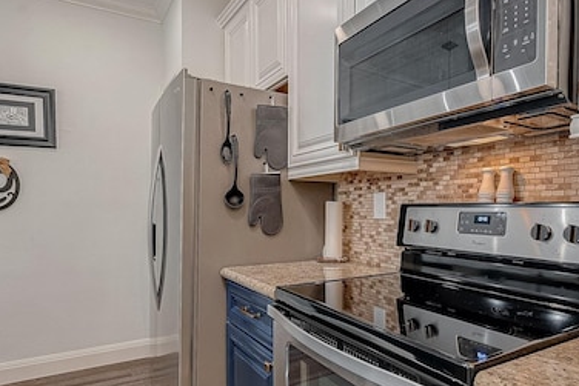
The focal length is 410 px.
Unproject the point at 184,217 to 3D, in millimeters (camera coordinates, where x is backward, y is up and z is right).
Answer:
(-1793, -109, -441)

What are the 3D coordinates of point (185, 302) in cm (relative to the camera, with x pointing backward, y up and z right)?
(-179, -47, -44)

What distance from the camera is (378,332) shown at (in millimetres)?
867

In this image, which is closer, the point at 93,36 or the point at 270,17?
the point at 270,17

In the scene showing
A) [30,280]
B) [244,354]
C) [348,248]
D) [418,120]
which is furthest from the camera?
[30,280]

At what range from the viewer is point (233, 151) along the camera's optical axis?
1890mm

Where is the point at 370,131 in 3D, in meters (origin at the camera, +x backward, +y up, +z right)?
(-1.33, 0.20, 0.27)

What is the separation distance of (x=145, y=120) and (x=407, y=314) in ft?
9.15

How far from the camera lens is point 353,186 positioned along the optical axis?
2035 millimetres

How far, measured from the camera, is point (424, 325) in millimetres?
934

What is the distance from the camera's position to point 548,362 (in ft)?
2.21

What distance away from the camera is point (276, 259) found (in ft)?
6.47

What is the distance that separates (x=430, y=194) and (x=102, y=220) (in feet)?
8.05

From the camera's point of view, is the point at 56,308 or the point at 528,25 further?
the point at 56,308

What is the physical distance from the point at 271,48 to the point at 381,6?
3.11ft

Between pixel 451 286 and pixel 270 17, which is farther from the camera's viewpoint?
pixel 270 17

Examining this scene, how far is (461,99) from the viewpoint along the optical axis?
1.01m

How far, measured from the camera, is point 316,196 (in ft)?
6.94

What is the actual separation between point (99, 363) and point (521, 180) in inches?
120

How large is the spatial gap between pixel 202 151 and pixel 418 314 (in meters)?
1.17

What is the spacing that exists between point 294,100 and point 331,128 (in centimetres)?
33

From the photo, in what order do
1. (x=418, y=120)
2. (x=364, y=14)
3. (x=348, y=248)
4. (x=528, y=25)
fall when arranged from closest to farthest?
(x=528, y=25), (x=418, y=120), (x=364, y=14), (x=348, y=248)

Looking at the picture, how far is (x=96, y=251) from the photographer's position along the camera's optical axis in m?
3.09
